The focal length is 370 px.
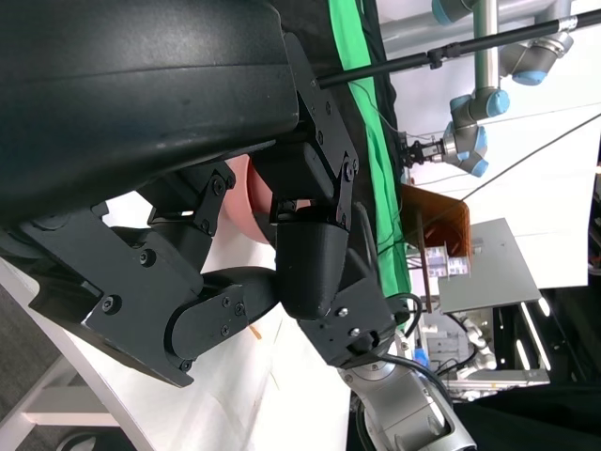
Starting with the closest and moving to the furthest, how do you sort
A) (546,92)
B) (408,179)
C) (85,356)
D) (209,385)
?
(85,356) < (209,385) < (408,179) < (546,92)

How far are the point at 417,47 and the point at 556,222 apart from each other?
137.3 cm

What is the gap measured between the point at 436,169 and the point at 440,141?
76.6cm

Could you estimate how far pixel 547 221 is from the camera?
2.188 meters

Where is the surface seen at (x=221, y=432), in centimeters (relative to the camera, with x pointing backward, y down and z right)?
(-32.4, 18.2, -7.4)

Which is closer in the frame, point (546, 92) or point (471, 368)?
point (546, 92)

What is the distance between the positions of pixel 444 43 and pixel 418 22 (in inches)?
5.79

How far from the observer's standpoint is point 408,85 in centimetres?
188.6

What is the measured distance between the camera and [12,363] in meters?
0.835

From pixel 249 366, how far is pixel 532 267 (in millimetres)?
2490

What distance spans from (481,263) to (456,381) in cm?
147.3

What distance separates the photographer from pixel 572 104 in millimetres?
1879

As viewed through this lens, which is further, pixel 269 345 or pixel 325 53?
pixel 325 53

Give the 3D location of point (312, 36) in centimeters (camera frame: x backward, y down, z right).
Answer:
(-79.8, -40.9, 1.4)

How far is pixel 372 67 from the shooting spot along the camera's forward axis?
0.818 m

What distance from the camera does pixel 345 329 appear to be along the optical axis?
22.2 centimetres

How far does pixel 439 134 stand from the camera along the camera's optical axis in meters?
2.007

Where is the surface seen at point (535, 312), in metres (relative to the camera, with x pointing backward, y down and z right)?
(-4.286, 1.010, 2.673)

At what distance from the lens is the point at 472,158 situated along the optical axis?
1.433 metres

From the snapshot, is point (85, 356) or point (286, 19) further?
point (286, 19)

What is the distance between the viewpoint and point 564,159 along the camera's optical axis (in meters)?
1.988

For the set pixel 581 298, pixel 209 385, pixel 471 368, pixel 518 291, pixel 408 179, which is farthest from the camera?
pixel 581 298

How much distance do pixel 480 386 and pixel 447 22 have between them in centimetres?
231.3
